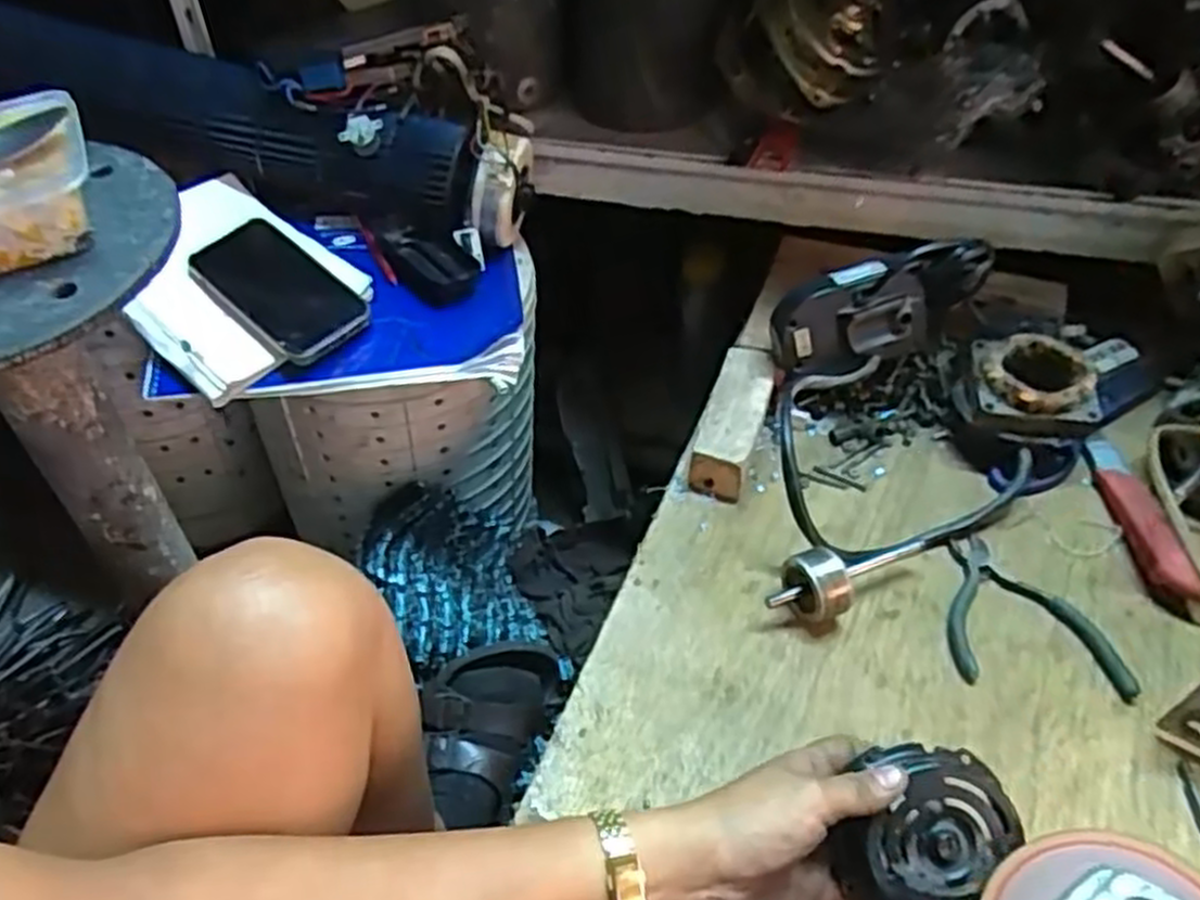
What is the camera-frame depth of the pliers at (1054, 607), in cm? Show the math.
Opposite edges: (948, 552), (1139, 696)
True size across the view ≈ 14.9 cm
Apparent size = √((1139 − 948)² + (696 − 552)²) = 239 px
Focal length ≈ 870 px
Distance from the camera = focal length × true size ÷ apparent size = 870 × 14.9 ÷ 239 = 54.2 cm
